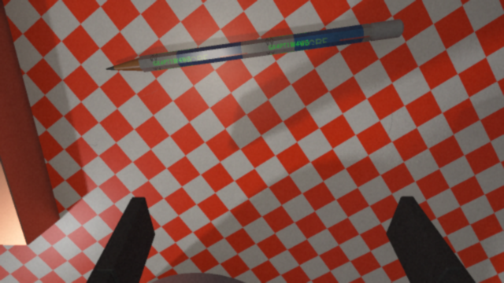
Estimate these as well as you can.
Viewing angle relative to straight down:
18 deg
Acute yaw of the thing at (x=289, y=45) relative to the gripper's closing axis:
8 deg
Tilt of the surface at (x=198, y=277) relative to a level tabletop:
82 deg
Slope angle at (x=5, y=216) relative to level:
0 deg
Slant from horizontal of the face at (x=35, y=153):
90 deg
